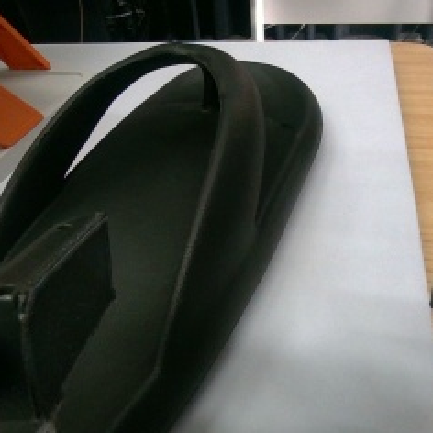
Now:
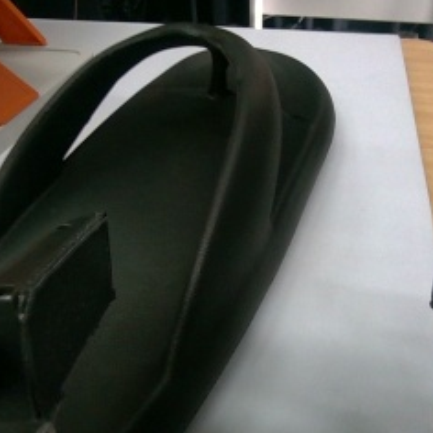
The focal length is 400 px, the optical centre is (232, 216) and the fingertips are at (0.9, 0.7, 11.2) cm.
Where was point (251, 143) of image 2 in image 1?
[234, 153]
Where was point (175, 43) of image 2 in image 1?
[167, 61]
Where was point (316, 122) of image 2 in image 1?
[302, 129]
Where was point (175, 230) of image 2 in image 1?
[168, 237]
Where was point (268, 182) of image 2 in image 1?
[252, 188]
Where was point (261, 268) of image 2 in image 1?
[247, 269]
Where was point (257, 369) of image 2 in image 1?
[245, 367]
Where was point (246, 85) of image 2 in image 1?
[229, 99]
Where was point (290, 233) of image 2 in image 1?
[277, 235]
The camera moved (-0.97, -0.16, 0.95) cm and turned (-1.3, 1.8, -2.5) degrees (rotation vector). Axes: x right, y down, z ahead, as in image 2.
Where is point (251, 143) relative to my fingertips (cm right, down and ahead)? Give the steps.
In image 1: (234, 153)
Lens distortion: small
Without the rotation = (234, 153) rotated by (1.3, -1.8, 2.5) degrees = (224, 144)
Parallax in x = 224 − 251 = -27 px
Pixels from centre = 224 − 232 = -8 px
Depth = (focal length × move right − pixels from centre × move ahead) ÷ parallax = (400 × (-0.97) − (-8) × 0.95) ÷ (-27) = (-388 − (-7.6)) ÷ (-27) = -380.4 ÷ (-27) = 14.1 cm
Right of the camera = (x − centre x) × depth ÷ focal length = (251 − 232) × 14.1 ÷ 400 = 0.7 cm
Down from the camera = (y − centre y) × depth ÷ focal length = (143 − 216) × 14.1 ÷ 400 = -2.6 cm
Offset = (right, down, depth) − fingertips = (0.7, -2.6, 14.1) − (0.9, 0.7, 11.2) = (-0.2, -3.3, 2.9) cm
Would closing now pinch that exact spot? no
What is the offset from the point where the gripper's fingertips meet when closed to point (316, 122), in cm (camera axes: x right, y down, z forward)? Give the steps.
In image 1: (302, 129)
Lens distortion: small
Without the rotation = (302, 129) rotated by (1.3, -1.8, 2.5) degrees = (293, 123)
Parallax in x = 293 − 316 = -23 px
Pixels from centre = 293 − 232 = 61 px
Depth = (focal length × move right − pixels from centre × move ahead) ÷ parallax = (400 × (-0.97) − 61 × 0.95) ÷ (-23) = (-388 − 57.95) ÷ (-23) = -445.95 ÷ (-23) = 19.4 cm
Right of the camera = (x − centre x) × depth ÷ focal length = (316 − 232) × 19.4 ÷ 400 = 4.1 cm
Down from the camera = (y − centre y) × depth ÷ focal length = (122 − 216) × 19.4 ÷ 400 = -4.6 cm
Offset = (right, down, depth) − fingertips = (4.1, -4.6, 19.4) − (0.9, 0.7, 11.2) = (3.2, -5.3, 8.2) cm
Would closing now pinch that exact spot? no
